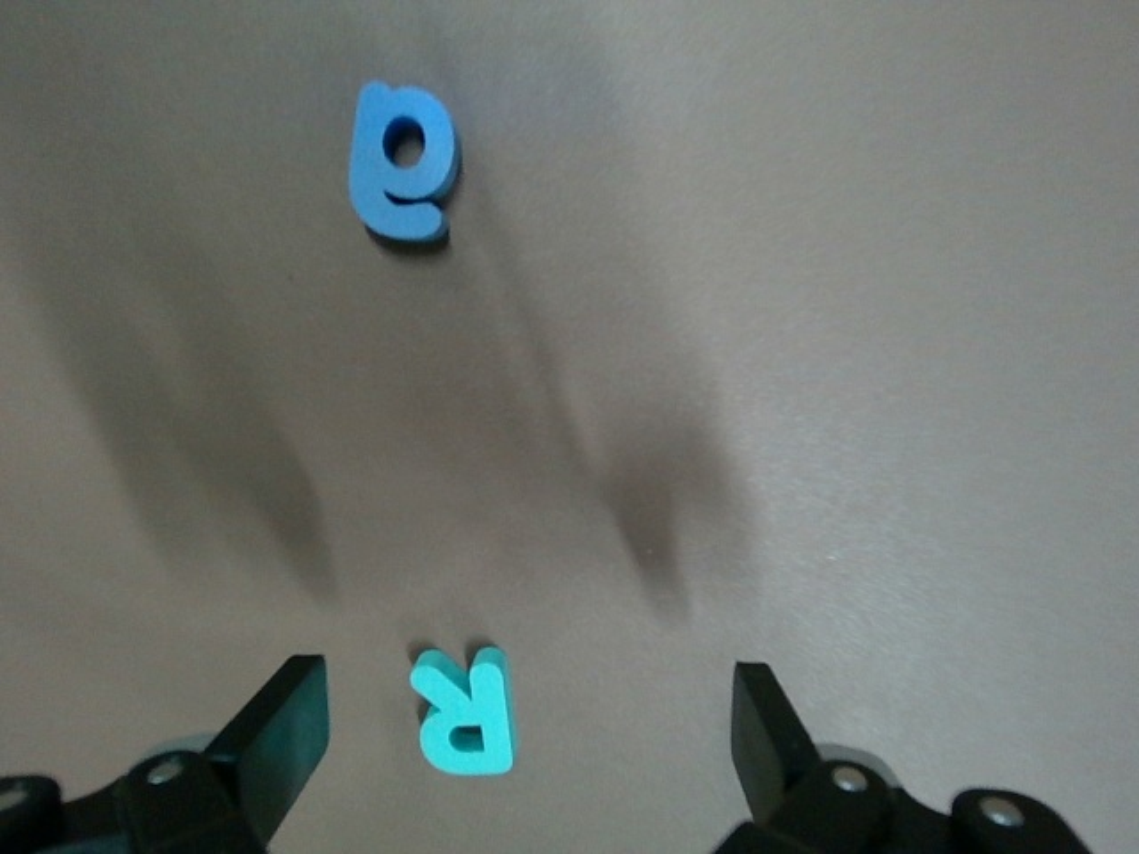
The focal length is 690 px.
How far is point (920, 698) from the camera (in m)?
0.185
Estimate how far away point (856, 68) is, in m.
0.155
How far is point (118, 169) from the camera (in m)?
0.167
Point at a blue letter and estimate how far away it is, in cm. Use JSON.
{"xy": [394, 196], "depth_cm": 15.9}
